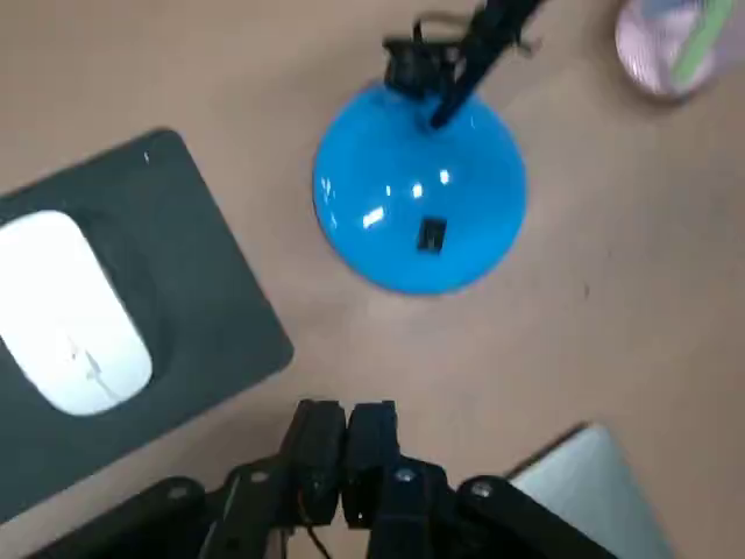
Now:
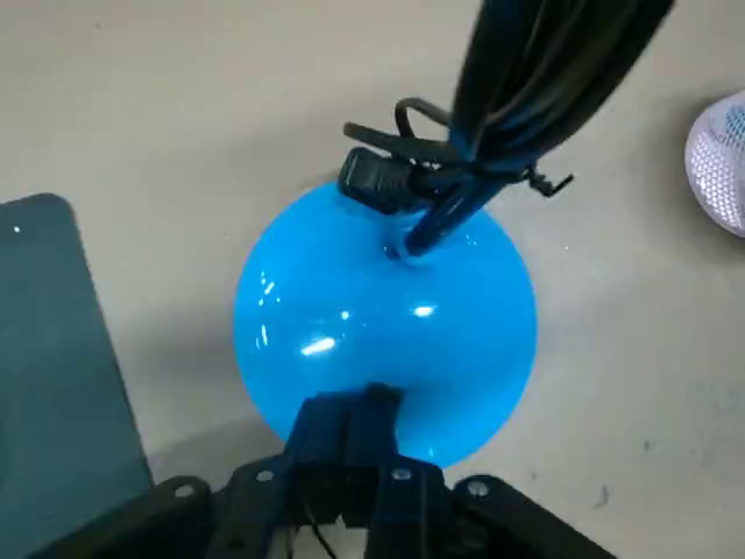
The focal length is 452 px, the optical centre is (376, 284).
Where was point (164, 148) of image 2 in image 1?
[239, 81]
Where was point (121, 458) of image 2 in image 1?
[254, 305]
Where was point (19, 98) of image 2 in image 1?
[125, 57]
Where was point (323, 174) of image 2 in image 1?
[358, 87]
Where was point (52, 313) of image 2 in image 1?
[185, 212]
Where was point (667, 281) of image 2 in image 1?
[613, 137]
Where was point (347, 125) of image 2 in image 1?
[384, 37]
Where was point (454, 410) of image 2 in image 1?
[477, 241]
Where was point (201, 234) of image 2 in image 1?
[279, 142]
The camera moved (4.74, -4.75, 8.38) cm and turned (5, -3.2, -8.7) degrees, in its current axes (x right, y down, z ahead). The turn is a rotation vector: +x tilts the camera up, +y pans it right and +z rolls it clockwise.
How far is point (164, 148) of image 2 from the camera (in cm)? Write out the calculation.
In image 1: (239, 81)
Lens distortion: small
Without the rotation = (239, 81) rotated by (-5, 3.2, 8.7) degrees = (298, 114)
Parallax in x = 298 - 164 = 134 px
Pixels from centre = 298 - 376 = -78 px
Depth = (focal length * move right - pixels from centre * move ahead) / parallax = (452 * 4.74 - (-78) * 8.38) / 134 = (2142.48 - (-653.64)) / 134 = 2796.12 / 134 = 20.9 cm
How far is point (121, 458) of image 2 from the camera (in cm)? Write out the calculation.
In image 1: (254, 305)
Lens distortion: small
Without the rotation = (254, 305) rotated by (-5, 3.2, 8.7) degrees = (275, 327)
Parallax in x = 275 - 121 = 154 px
Pixels from centre = 275 - 376 = -101 px
Depth = (focal length * move right - pixels from centre * move ahead) / parallax = (452 * 4.74 - (-101) * 8.38) / 154 = (2142.48 - (-846.38)) / 154 = 2988.86 / 154 = 19.4 cm
